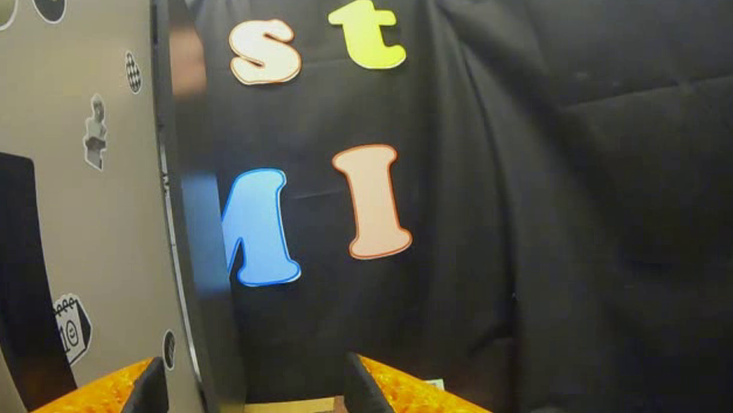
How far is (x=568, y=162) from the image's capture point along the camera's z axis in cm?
75.2

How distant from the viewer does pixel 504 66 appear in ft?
2.798

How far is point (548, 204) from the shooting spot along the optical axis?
78.2 cm

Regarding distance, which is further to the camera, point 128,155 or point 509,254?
point 509,254

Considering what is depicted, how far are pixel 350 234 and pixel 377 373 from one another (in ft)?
2.466

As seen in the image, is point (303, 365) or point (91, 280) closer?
point (91, 280)

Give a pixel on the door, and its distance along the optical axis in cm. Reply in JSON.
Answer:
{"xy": [48, 195], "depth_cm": 13.1}

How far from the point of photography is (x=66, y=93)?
0.152m

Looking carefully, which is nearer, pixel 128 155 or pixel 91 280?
pixel 91 280

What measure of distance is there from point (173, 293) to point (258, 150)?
22.82 inches

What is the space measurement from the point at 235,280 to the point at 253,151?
0.347 m

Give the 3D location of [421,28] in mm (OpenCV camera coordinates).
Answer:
(201, -588, 1004)

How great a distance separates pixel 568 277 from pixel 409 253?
39.9 centimetres

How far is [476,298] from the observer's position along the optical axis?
2.941ft

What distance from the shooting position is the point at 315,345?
2.768 ft

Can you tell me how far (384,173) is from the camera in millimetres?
913

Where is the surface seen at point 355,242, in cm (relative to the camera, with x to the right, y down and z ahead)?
(-2.3, 9.6, 88.1)

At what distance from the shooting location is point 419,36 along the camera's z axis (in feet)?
3.266
